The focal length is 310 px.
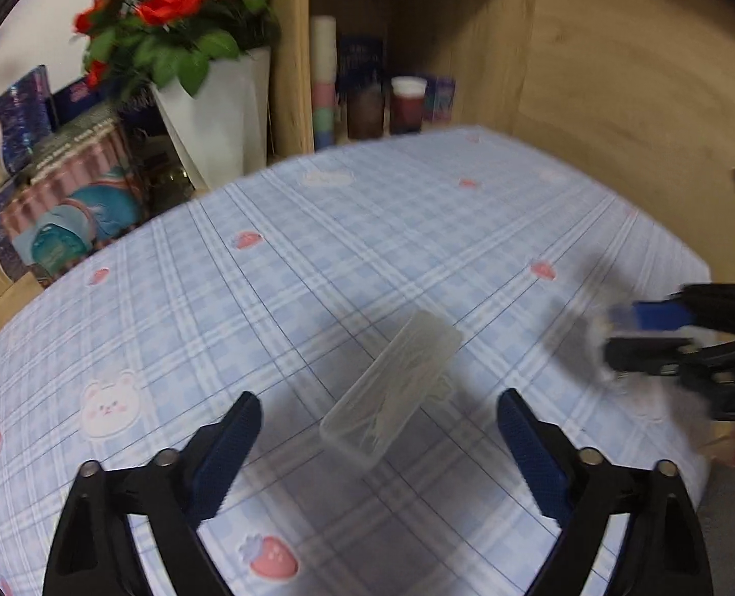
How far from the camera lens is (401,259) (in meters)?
0.26

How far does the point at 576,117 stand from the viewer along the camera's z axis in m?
0.48

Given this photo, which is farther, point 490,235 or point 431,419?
point 490,235

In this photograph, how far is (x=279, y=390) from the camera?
176 mm

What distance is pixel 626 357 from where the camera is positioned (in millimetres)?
114

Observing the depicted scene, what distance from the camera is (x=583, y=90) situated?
1.416 ft

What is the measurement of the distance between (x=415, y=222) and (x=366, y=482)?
0.23 metres

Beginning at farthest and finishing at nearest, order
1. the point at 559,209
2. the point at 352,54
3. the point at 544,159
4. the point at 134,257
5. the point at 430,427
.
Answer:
the point at 352,54 > the point at 544,159 > the point at 559,209 > the point at 134,257 > the point at 430,427

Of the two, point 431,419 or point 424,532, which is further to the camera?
point 431,419

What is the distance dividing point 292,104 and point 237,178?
129mm

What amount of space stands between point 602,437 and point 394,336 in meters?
0.16

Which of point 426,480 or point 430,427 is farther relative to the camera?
point 430,427

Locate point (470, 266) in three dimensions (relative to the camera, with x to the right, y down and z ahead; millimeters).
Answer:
(86, -27, 253)

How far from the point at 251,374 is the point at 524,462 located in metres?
0.16

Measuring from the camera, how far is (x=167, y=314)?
213mm

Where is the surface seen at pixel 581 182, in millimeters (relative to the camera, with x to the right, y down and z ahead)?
(360, -198, 415)

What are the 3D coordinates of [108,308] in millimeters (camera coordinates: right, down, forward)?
(-238, 8, 215)

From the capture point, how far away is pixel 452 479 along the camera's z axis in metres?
0.14

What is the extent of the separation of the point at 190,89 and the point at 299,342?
0.26m

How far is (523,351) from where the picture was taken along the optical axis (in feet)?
0.64

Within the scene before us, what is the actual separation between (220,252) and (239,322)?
0.09m

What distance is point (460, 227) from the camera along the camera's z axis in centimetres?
29.3

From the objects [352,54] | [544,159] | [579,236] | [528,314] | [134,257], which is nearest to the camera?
[528,314]
